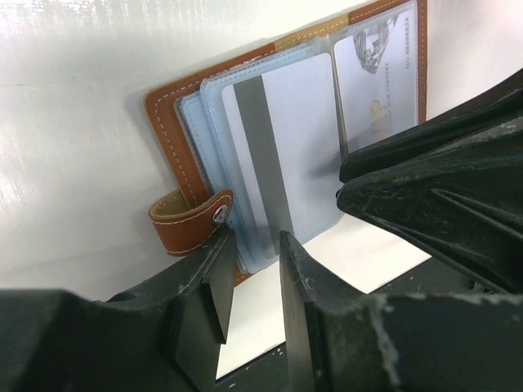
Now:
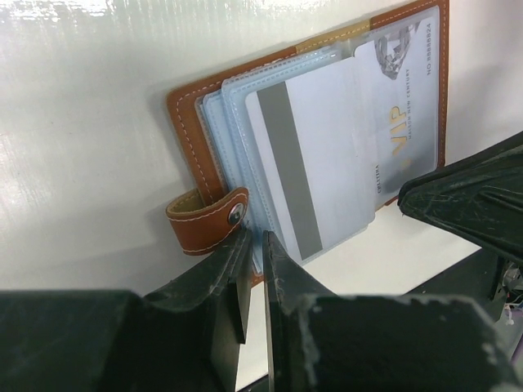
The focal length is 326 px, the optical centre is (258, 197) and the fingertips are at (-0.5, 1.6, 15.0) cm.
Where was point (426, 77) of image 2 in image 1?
[405, 70]
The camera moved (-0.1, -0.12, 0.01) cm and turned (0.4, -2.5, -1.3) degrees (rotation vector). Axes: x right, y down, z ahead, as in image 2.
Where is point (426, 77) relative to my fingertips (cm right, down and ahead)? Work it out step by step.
In image 1: (405, 70)
Lens distortion: small
Corrected for the turn = (405, 70) rotated by (-0.4, 2.5, 1.3) degrees = (425, 74)
Shift in y = 74 − 77 = -3 px, too small to triangulate
Estimated depth ≈ 16.8 cm
Right of the camera ≈ 8.9 cm
Down from the camera ≈ -6.3 cm
From the fingertips = (right, down, depth) − fingertips = (8.9, -6.3, 16.8) − (-0.5, 1.6, 15.0) = (9.4, -7.9, 1.8) cm
Would the fingertips close on that exact spot? no
